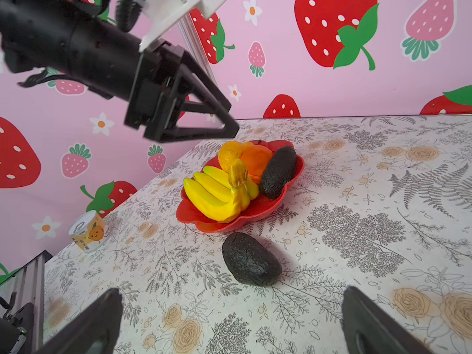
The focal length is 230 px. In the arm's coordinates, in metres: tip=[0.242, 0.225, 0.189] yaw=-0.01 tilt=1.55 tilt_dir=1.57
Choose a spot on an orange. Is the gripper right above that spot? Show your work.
Orange: pixel (257, 154)
Spot straight below the gripper: below the image
Gap right in the image ≈ 0.018 m
Gap up in the image ≈ 0.314 m
Image right, in the arm's axes = (cos(yaw), sin(yaw)) = (cos(-0.01), sin(-0.01)) = (1.000, -0.010)
Image up, in the arm's axes = (-sin(yaw), cos(yaw)) = (0.010, 1.000)
Move = gap right · image right + gap up · image up = 0.018 · (1.000, -0.010) + 0.314 · (0.010, 1.000) = (0.021, 0.314) m
New position = tip + move = (0.242, 0.225) + (0.021, 0.314) = (0.263, 0.539) m
Distance to move = √(0.021² + 0.314²) = 0.315 m
Lined up (within 0.02 m)? 0.315 ≥ 0.02, so no
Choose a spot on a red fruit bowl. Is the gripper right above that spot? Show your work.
Red fruit bowl: pixel (261, 200)
Spot straight below the gripper: below the image
Gap right in the image ≈ 0.000 m
Gap up in the image ≈ 0.275 m
Image right, in the arm's axes = (cos(yaw), sin(yaw)) = (cos(-0.01), sin(-0.01)) = (1.000, -0.010)
Image up, in the arm's axes = (-sin(yaw), cos(yaw)) = (0.010, 1.000)
Move = gap right · image right + gap up · image up = 0.000 · (1.000, -0.010) + 0.275 · (0.010, 1.000) = (0.003, 0.275) m
New position = tip + move = (0.242, 0.225) + (0.003, 0.275) = (0.245, 0.500) m
Distance to move = √(0.003² + 0.275²) = 0.275 m
Lined up (within 0.02 m)? 0.275 ≥ 0.02, so no
